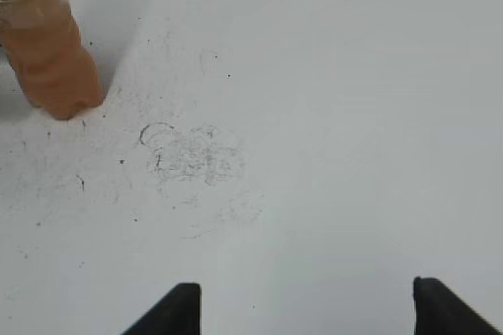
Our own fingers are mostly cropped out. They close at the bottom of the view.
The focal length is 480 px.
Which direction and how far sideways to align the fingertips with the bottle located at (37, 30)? Left 18.0 centimeters.
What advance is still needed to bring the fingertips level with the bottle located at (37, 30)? Around 26.1 centimeters.
